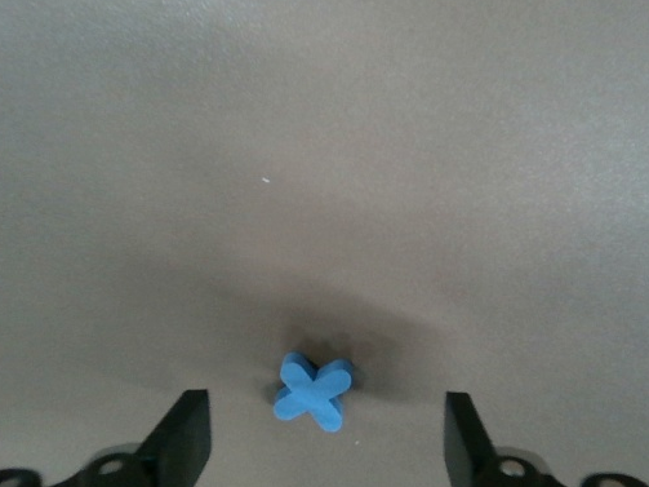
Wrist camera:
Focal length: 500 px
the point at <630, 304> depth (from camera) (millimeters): 160
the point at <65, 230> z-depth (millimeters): 172
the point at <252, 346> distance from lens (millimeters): 175
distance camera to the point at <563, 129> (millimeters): 150
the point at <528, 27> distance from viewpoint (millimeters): 144
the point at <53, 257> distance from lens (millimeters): 174
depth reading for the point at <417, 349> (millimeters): 171
